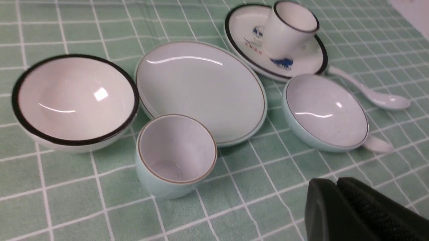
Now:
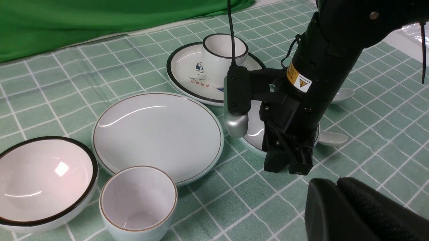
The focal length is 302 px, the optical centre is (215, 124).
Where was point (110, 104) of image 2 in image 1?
[159, 42]
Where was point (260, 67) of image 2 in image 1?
[319, 50]
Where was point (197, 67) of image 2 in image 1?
[255, 30]
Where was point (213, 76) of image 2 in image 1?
[271, 44]
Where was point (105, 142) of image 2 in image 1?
[147, 80]
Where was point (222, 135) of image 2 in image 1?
[266, 108]
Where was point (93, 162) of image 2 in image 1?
[136, 97]
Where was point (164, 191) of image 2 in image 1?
[200, 148]
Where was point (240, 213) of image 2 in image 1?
[264, 191]
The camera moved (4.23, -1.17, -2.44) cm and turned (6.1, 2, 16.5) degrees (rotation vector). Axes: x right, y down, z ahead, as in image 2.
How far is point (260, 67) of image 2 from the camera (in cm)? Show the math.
Same point in image 1: (319, 50)
Lens distortion: small
Corrected for the turn = (319, 50) rotated by (-6.1, -2, -16.5) degrees = (285, 60)
Disparity in x = 285 - 260 = 25 px
Pixels from centre = 285 - 215 = 70 px
Depth = (focal length * move right - pixels from centre * move ahead) / disparity = (302 * 4.23 - 70 * (-2.44)) / 25 = (1277.46 - (-170.8)) / 25 = 1448.26 / 25 = 57.9 cm
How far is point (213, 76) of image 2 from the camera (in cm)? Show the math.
Same point in image 1: (271, 44)
Lens distortion: small
Corrected for the turn = (271, 44) rotated by (-6.1, -2, -16.5) degrees = (239, 67)
Disparity in x = 239 - 213 = 26 px
Pixels from centre = 239 - 215 = 24 px
Depth = (focal length * move right - pixels from centre * move ahead) / disparity = (302 * 4.23 - 24 * (-2.44)) / 26 = (1277.46 - (-58.56)) / 26 = 1336.02 / 26 = 51.4 cm
